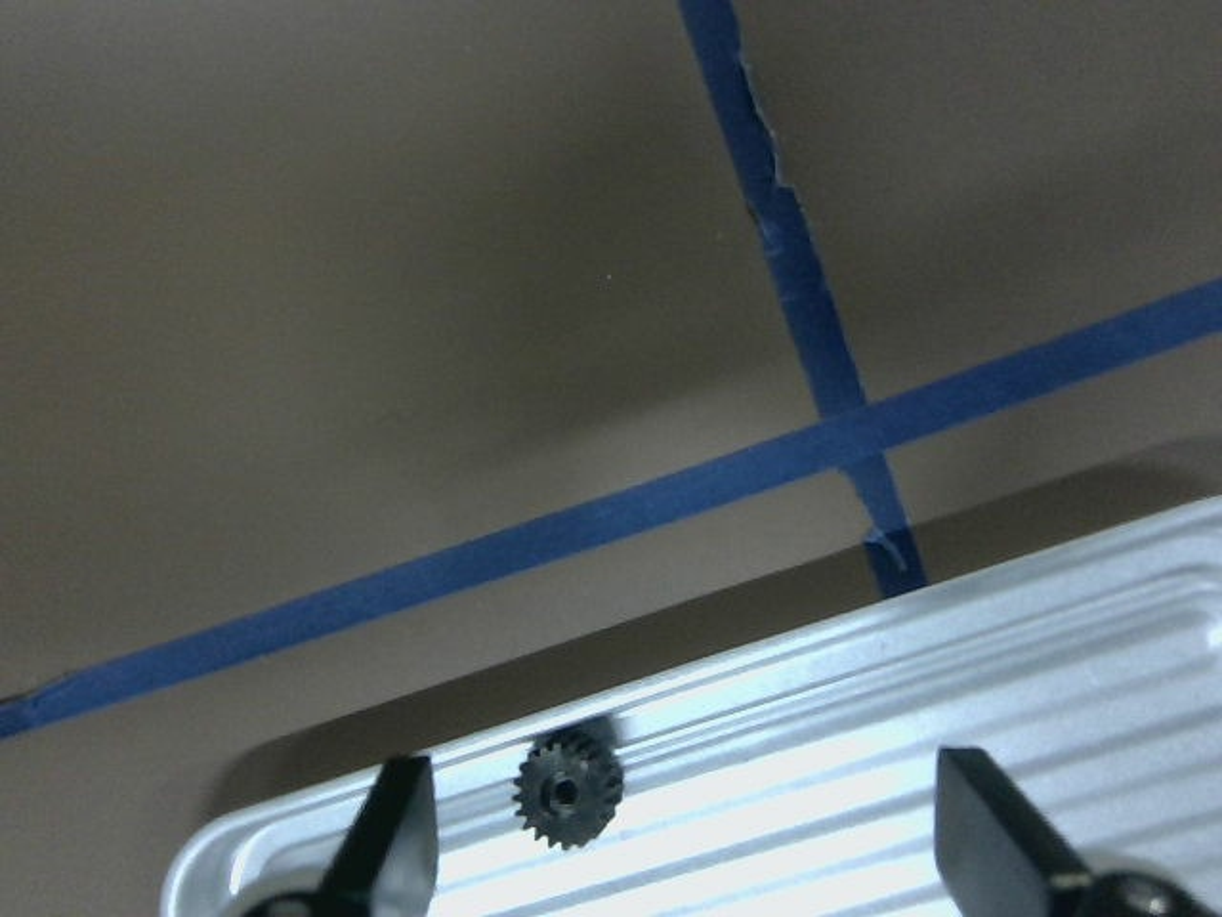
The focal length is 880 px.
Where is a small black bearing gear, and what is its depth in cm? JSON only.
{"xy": [569, 784], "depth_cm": 18.4}
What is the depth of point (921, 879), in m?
0.183
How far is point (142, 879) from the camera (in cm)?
20.8
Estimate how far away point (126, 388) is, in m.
0.201
